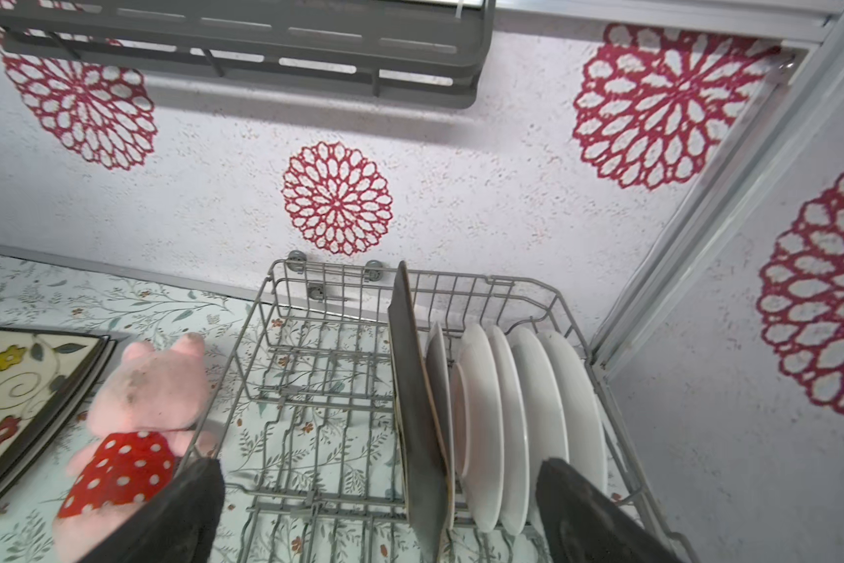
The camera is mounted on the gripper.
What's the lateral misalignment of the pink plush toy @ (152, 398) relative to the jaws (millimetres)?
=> Left: 238 millimetres.
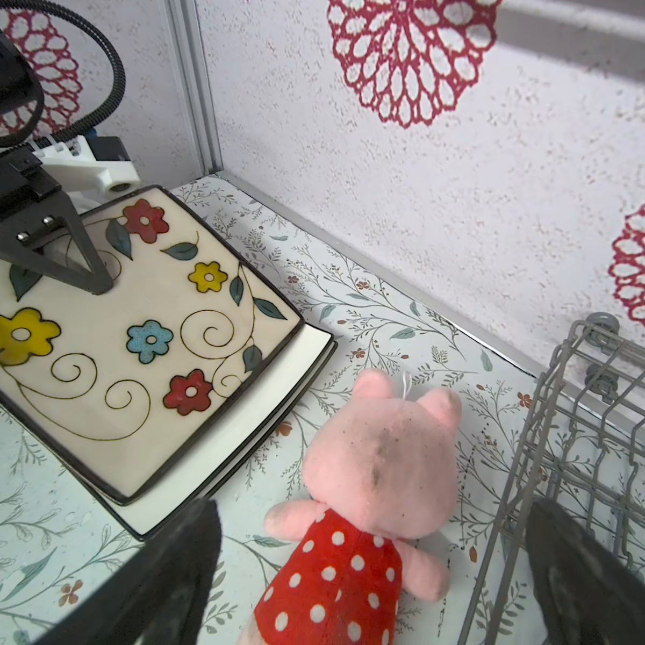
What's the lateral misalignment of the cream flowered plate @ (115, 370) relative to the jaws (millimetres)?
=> Left: 209 millimetres.
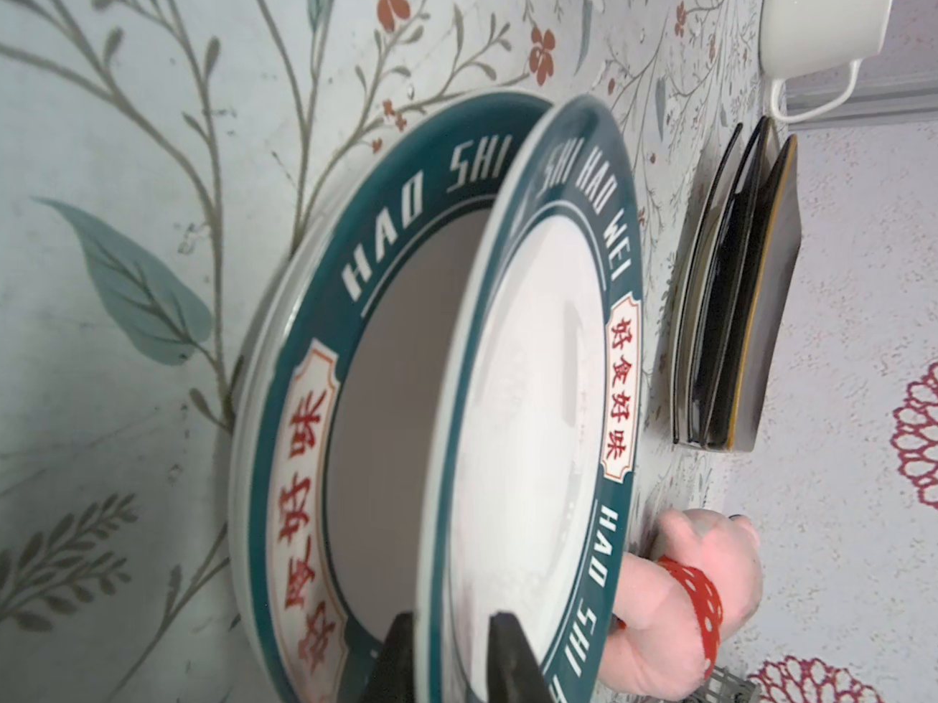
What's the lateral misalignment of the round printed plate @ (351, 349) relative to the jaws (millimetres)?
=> Left: 22 millimetres.
